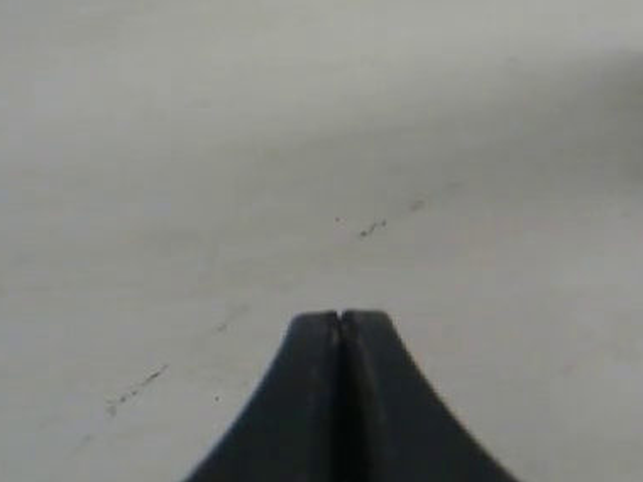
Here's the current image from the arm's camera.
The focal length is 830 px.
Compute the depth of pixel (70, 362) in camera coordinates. 13.6 inches.
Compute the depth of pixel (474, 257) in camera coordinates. 13.9 inches.
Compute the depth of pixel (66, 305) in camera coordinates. 14.7 inches.
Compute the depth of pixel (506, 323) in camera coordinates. 12.8 inches.
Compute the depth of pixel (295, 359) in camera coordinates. 4.0 inches.
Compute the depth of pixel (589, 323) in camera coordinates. 12.5 inches.
